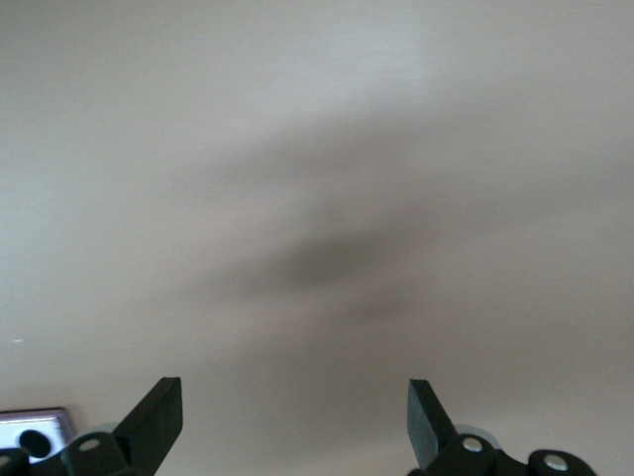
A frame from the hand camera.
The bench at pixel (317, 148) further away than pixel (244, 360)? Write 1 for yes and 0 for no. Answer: 0
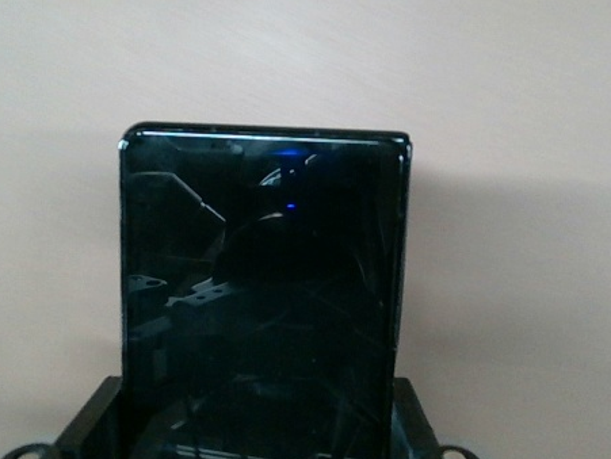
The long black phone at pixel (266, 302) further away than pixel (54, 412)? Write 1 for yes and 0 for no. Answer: 0
